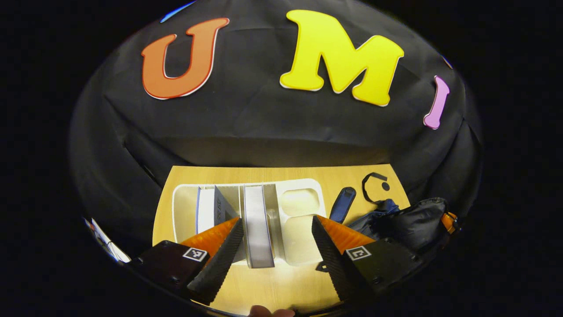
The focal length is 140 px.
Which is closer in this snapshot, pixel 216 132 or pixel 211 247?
pixel 211 247

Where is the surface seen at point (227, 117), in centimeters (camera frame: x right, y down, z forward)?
(-15.6, -14.0, 36.8)

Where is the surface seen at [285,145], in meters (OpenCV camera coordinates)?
(0.015, -0.054, 0.462)

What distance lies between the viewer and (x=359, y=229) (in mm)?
341

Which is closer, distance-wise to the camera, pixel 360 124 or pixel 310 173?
pixel 360 124

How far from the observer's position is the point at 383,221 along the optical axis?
1.073 ft

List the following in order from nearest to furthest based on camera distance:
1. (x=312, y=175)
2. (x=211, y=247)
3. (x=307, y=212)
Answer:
(x=211, y=247), (x=307, y=212), (x=312, y=175)

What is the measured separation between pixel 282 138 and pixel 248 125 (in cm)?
11.6

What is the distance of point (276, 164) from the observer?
21.08 inches

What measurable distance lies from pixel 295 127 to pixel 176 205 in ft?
1.34

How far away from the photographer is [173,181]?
0.41m

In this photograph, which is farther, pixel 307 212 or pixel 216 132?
pixel 216 132

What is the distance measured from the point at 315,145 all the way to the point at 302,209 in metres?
0.27

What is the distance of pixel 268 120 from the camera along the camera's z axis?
15.23 inches

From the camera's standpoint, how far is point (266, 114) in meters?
0.37

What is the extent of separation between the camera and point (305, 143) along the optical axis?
46.0 cm

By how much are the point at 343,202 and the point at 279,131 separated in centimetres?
36.3

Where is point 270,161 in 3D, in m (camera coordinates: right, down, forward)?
(-0.040, 0.007, 0.519)

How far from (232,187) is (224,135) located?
0.695 ft

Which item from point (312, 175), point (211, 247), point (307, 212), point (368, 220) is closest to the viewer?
point (211, 247)

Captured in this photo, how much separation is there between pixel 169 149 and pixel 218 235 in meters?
0.51

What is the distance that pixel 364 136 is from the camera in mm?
445

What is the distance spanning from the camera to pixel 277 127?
0.41 metres
